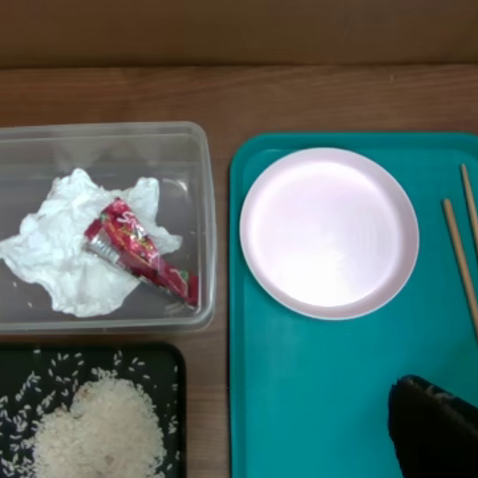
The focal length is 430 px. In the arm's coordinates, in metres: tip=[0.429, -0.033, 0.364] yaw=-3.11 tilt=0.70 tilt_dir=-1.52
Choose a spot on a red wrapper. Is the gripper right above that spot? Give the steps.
Red wrapper: pixel (121, 243)
Where the gripper would land: (189, 356)
Offset right in the image ≈ -0.068 m
Offset up in the image ≈ 0.108 m
Image right, in the arm's axes = (cos(yaw), sin(yaw)) = (cos(-3.11), sin(-3.11)) = (-1.000, -0.032)
Image up, in the arm's axes = (-sin(yaw), cos(yaw)) = (0.032, -1.000)
Move = offset right · image right + offset up · image up = -0.068 · (-1.000, -0.032) + 0.108 · (0.032, -1.000) = (0.071, -0.106) m
New position = tip + move = (0.429, -0.033) + (0.071, -0.106) = (0.500, -0.139) m
Distance to move = √(0.071² + (-0.106)²) = 0.128 m
Lined up (within 0.02 m)? 0.128 ≥ 0.02, so no
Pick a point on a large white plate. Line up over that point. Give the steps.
Large white plate: pixel (331, 239)
Where the gripper would land: (189, 356)
Offset right in the image ≈ 0.154 m
Offset up in the image ≈ 0.124 m
Image right, in the arm's axes = (cos(yaw), sin(yaw)) = (cos(-3.11), sin(-3.11)) = (-1.000, -0.032)
Image up, in the arm's axes = (-sin(yaw), cos(yaw)) = (0.032, -1.000)
Move = offset right · image right + offset up · image up = 0.154 · (-1.000, -0.032) + 0.124 · (0.032, -1.000) = (-0.150, -0.129) m
New position = tip + move = (0.429, -0.033) + (-0.150, -0.129) = (0.279, -0.162) m
Distance to move = √((-0.150)² + (-0.129)²) = 0.198 m
Lined up before moving (within 0.02 m)? 0.198 ≥ 0.02, so no
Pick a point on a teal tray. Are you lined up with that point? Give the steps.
Teal tray: pixel (315, 371)
Where the gripper would land: (189, 356)
Offset right in the image ≈ 0.130 m
Offset up in the image ≈ -0.014 m
Image right, in the arm's axes = (cos(yaw), sin(yaw)) = (cos(-3.11), sin(-3.11)) = (-1.000, -0.032)
Image up, in the arm's axes = (-sin(yaw), cos(yaw)) = (0.032, -1.000)
Move = offset right · image right + offset up · image up = 0.130 · (-1.000, -0.032) + (-0.014) · (0.032, -1.000) = (-0.130, 0.010) m
New position = tip + move = (0.429, -0.033) + (-0.130, 0.010) = (0.299, -0.023) m
Distance to move = √((-0.130)² + 0.010²) = 0.130 m
Lined up (within 0.02 m)? 0.130 ≥ 0.02, so no
